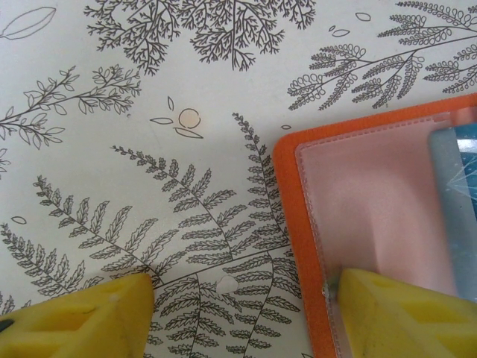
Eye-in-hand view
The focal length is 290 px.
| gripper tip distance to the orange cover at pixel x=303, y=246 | 22 mm. |
